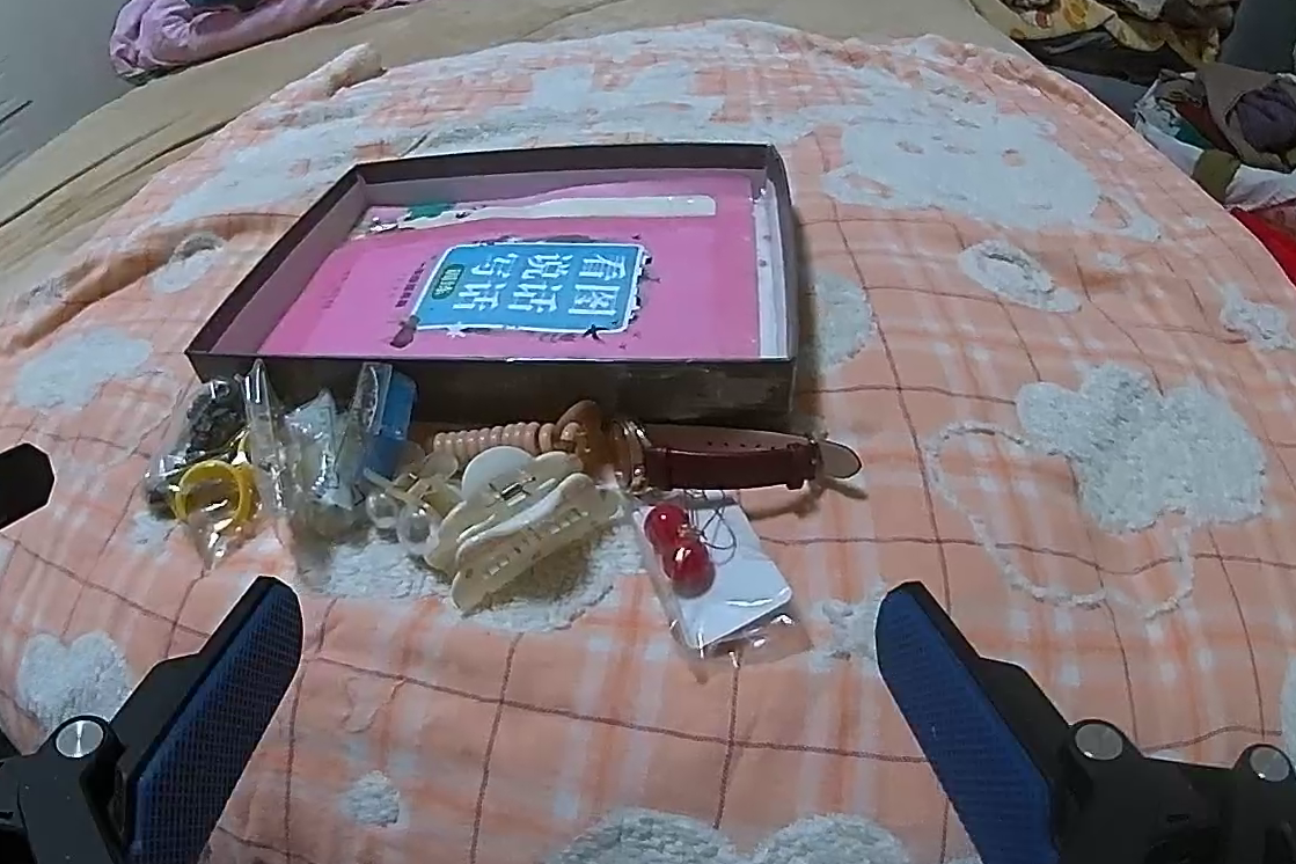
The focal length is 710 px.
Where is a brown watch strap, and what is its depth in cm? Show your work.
Location: (675, 453)
Edge pixels: (641, 457), (857, 457)
Apparent span = 857 - 641 = 216 px
Real span ≈ 8.5 cm
Distance = focal length * real span / apparent span = 710 * 8.5 / 216 = 27.9 cm
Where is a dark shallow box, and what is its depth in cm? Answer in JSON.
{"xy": [463, 390], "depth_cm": 31.1}
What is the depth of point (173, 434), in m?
0.345
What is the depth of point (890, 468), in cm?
27.1
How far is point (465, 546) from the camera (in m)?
0.249
